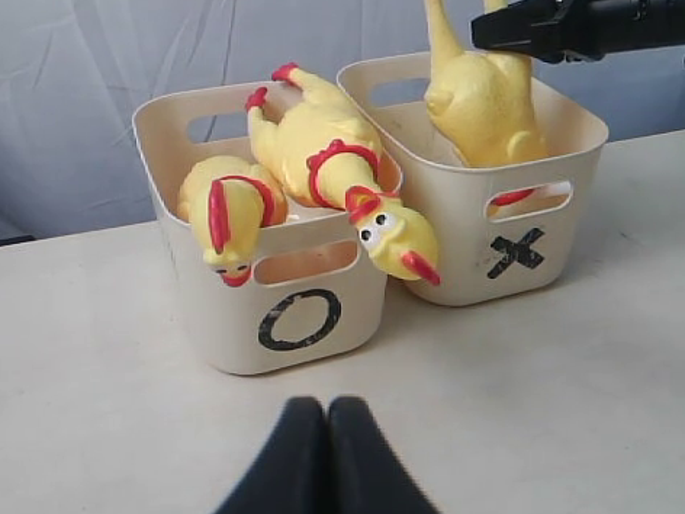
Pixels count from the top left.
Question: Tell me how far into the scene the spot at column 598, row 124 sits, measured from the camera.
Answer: roughly 60.5 centimetres

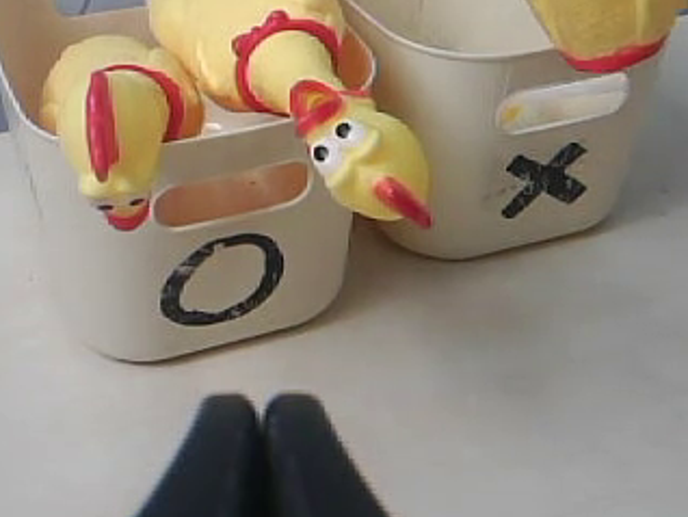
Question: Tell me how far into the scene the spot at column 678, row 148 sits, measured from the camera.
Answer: roughly 74.9 centimetres

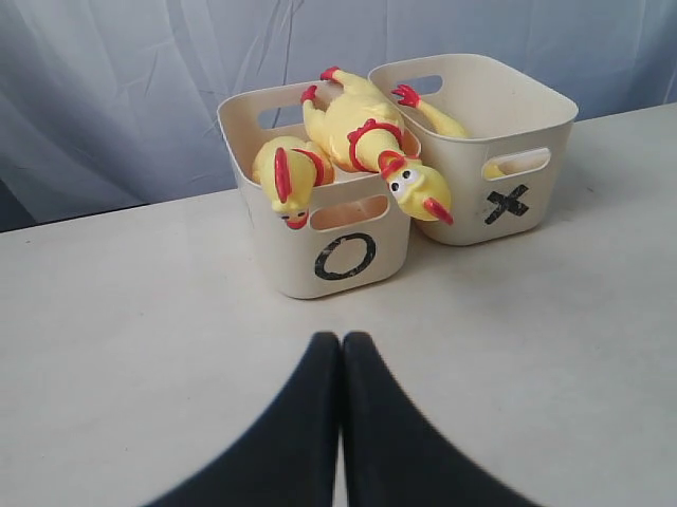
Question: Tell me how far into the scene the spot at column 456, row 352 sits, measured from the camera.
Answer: roughly 48.6 centimetres

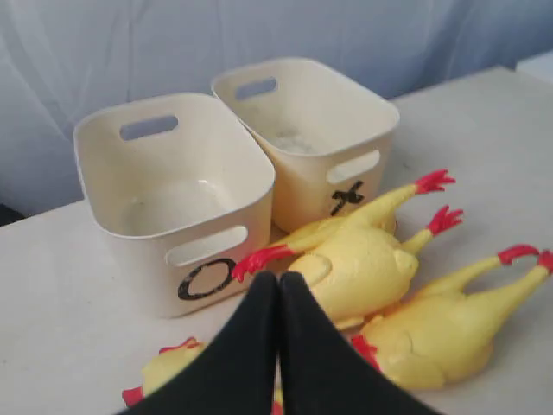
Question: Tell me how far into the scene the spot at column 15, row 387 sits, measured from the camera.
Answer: roughly 41.4 centimetres

